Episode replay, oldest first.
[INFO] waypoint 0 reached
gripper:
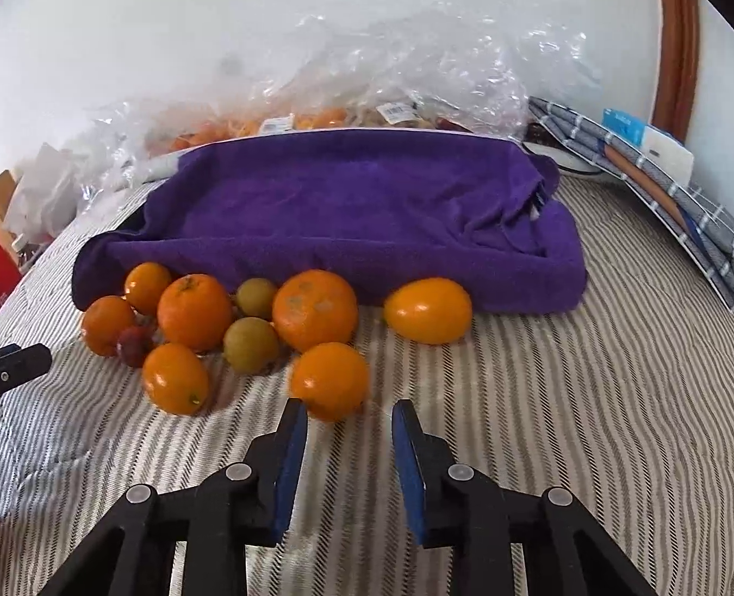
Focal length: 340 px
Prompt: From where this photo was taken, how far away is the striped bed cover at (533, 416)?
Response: 13.1 cm

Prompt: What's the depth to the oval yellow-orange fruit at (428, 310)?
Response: 14.8 cm

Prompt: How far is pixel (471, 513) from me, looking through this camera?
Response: 6.0 cm

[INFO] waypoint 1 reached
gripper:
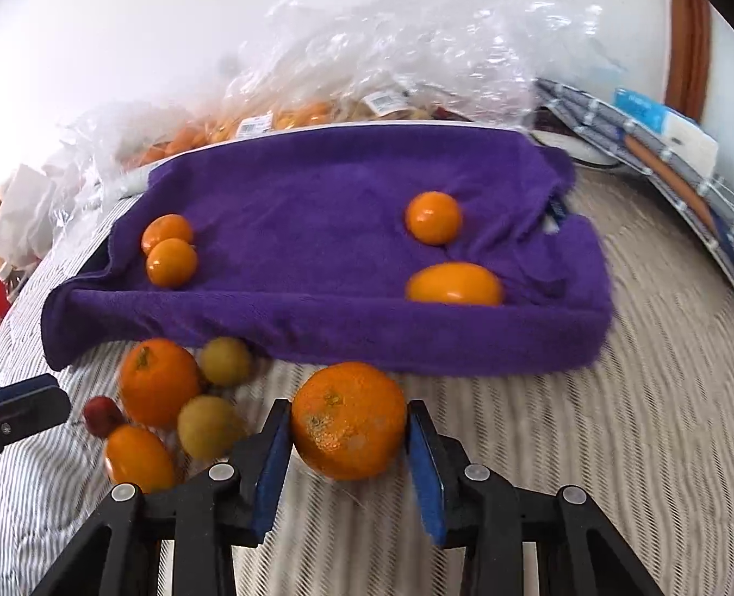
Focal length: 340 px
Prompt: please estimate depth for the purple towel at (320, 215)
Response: 22.7 cm

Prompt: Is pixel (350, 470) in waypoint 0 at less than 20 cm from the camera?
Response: yes

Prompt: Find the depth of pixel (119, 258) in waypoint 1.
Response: 20.2 cm

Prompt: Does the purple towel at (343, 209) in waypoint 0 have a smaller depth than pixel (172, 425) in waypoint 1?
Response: no

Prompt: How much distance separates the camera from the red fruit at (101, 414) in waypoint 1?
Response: 12.2 cm

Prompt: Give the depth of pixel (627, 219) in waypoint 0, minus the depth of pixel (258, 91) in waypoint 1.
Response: -10.0 cm

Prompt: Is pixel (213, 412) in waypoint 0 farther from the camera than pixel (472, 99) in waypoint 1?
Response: no

